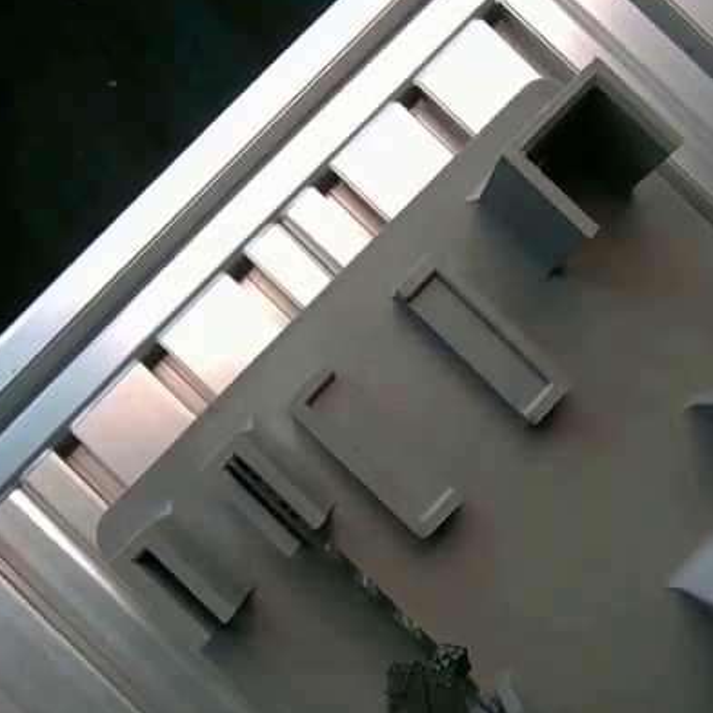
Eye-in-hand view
Grasp planning: width of the slotted grey block at (461, 315)?
~0.7 inches
longest dimension the slotted grey block at (461, 315)
~2.3 inches
